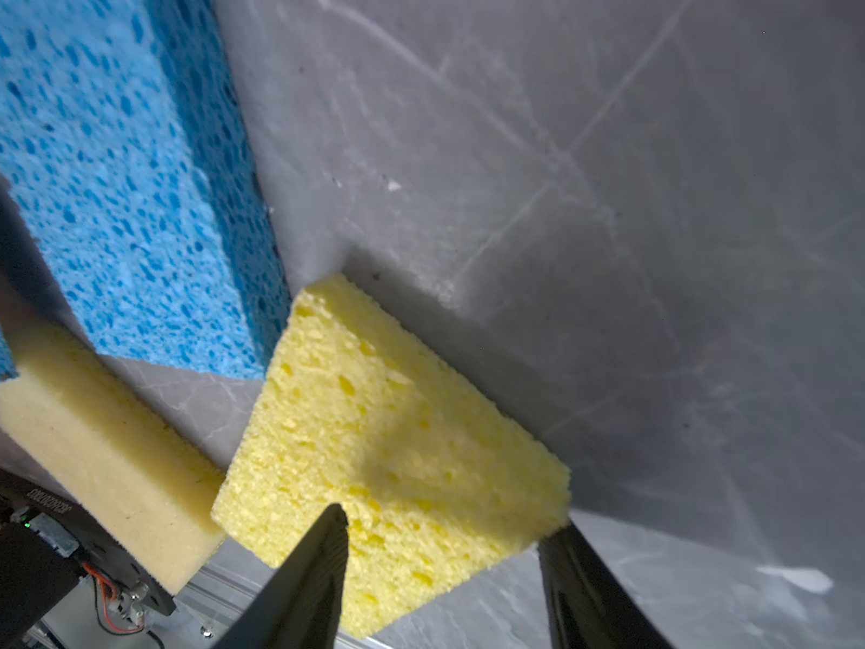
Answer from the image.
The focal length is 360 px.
Question: The gripper must shift which way to line up with the bright yellow sponge at (384, 428), left or right?
Answer: The bright yellow sponge at (384, 428)? left.

Question: The bright yellow sponge at (384, 428) is how far from the camera in cm? No need to be exact.
Answer: Close to 9 cm.

